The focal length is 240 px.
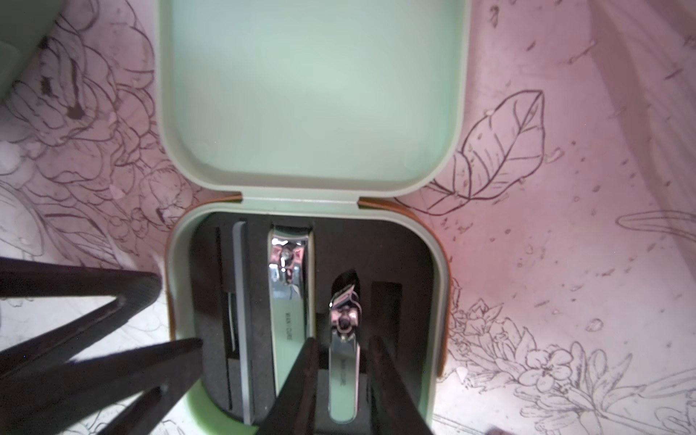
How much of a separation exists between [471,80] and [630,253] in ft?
0.298

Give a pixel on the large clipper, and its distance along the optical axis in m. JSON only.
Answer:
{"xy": [290, 301], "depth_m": 0.099}

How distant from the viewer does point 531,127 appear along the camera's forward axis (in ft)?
0.303

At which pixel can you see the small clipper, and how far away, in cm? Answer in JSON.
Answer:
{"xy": [343, 373], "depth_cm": 10.5}

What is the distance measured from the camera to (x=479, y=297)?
0.349 ft

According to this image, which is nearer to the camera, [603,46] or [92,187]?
[603,46]

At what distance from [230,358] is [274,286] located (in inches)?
1.64

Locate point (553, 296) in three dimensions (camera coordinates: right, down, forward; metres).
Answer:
(0.089, 0.033, 0.103)

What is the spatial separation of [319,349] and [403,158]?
0.270 feet

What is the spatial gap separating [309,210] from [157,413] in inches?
3.11

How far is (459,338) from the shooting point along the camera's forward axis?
0.111m

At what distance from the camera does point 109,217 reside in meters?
0.117

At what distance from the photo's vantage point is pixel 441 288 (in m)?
0.091

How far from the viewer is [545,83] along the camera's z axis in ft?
0.293

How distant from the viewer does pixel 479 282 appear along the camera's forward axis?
0.105 meters

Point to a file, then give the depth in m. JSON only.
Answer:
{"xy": [241, 301], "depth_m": 0.101}

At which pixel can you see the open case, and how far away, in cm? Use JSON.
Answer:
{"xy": [439, 301], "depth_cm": 9.3}

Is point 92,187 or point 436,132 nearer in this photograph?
point 436,132

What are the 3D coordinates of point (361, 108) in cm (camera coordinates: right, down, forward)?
(0.7, -3.7, 9.3)

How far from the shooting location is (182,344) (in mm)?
85
